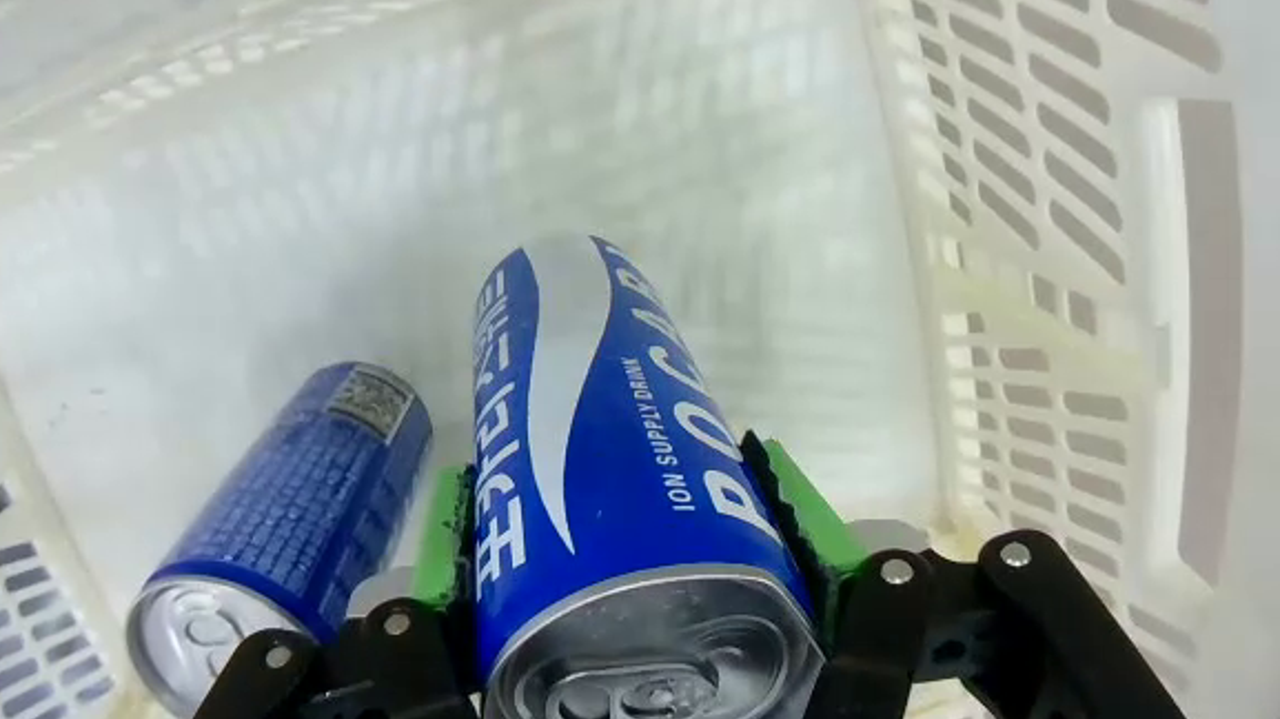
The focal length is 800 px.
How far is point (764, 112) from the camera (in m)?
0.25
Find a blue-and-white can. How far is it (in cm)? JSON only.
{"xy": [604, 416], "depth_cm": 13.5}
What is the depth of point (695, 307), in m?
0.27
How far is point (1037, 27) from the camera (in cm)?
15.2
